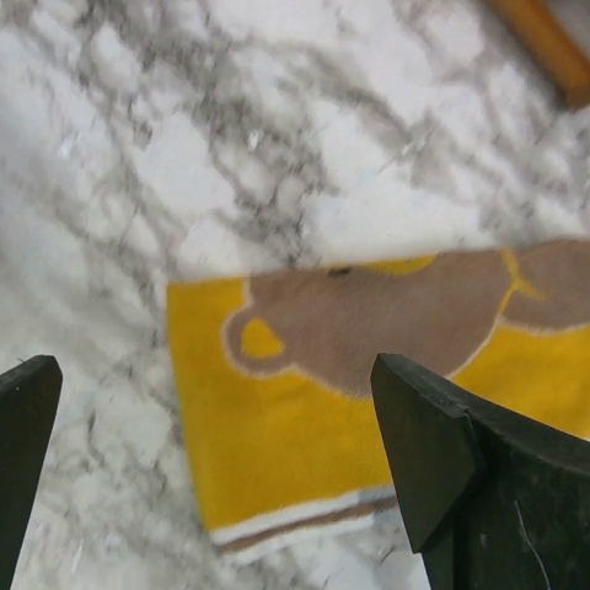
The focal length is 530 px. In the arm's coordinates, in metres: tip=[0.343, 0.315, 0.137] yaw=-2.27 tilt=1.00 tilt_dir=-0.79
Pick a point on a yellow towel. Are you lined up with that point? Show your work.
Yellow towel: at (514, 318)
Going straight down, the gripper lands at: (195, 363)
Offset right in the image: about 0.167 m
Offset up in the image: about 0.022 m
Image right, in the arm's axes = (cos(yaw), sin(yaw)) = (cos(-2.27), sin(-2.27)) = (-0.644, -0.765)
Image up, in the arm's axes = (-sin(yaw), cos(yaw)) = (0.765, -0.644)
Move = offset right * image right + offset up * image up = 0.167 * (-0.644, -0.765) + 0.022 * (0.765, -0.644) = (-0.091, -0.142) m
Target = tip + move = (0.343, 0.315) + (-0.091, -0.142) = (0.252, 0.173) m
Length of the move = sqrt((-0.091)^2 + (-0.142)^2) = 0.169 m
Lined up (within 0.02 m)? 0.169 >= 0.02, so no
